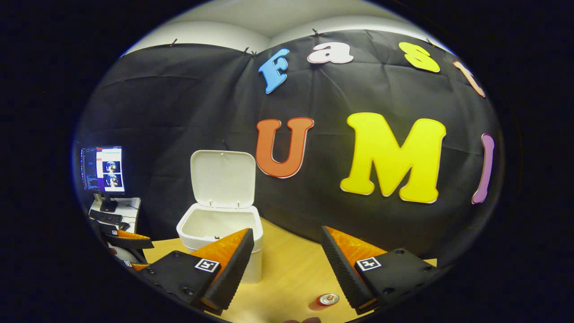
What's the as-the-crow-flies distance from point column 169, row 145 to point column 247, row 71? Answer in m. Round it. 0.79 meters
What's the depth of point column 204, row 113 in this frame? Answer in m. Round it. 0.69 meters
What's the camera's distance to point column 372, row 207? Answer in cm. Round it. 39 centimeters
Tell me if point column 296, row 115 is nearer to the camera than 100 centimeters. yep
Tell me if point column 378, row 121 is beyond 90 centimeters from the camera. nope
